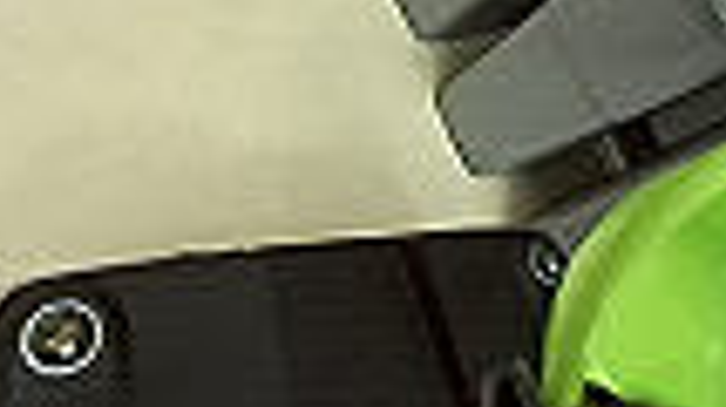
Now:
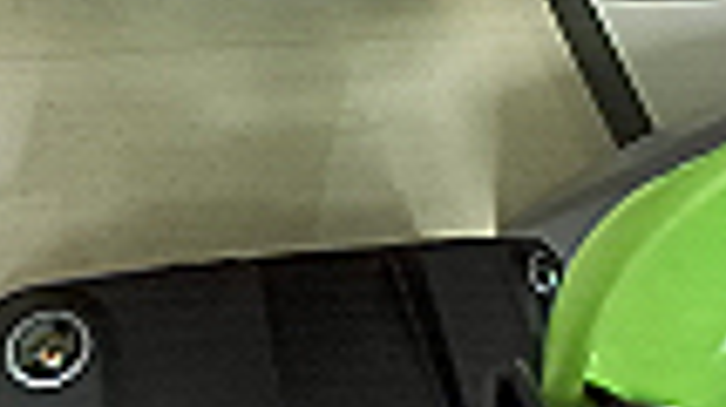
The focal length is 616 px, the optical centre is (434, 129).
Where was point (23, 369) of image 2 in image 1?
[37, 357]
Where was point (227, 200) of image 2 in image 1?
[230, 192]
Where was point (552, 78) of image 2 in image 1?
hidden
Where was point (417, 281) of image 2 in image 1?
[419, 269]
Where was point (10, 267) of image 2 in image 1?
[18, 261]
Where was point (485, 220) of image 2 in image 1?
[484, 209]
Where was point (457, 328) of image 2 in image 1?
[460, 315]
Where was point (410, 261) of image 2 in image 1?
[412, 249]
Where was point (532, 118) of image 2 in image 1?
hidden
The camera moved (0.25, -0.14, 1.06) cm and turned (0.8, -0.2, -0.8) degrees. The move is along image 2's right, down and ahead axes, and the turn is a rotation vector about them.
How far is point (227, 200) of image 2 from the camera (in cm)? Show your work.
In image 1: (230, 192)
Lens distortion: small
Without the rotation = (230, 192) rotated by (-0.8, 0.2, 0.8) degrees = (231, 198)
Parallax in x = 231 - 227 = 4 px, too small to triangulate
Depth ≈ 89.4 cm
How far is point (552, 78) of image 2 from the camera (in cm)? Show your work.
In image 1: hidden, so can't triangulate
Depth ≈ 144.9 cm
